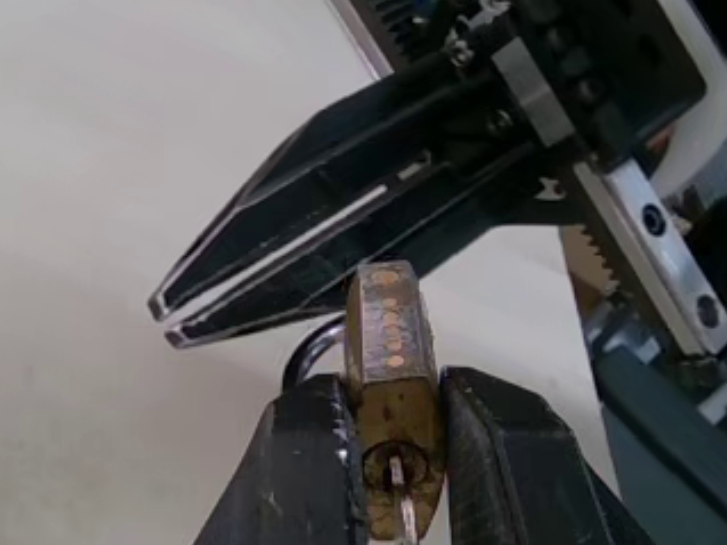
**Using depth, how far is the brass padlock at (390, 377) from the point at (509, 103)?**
About 7.2 cm, straight-line.

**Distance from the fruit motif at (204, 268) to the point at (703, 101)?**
I don't see any fruit motif in this image.

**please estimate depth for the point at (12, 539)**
Somewhere near 18.8 cm.

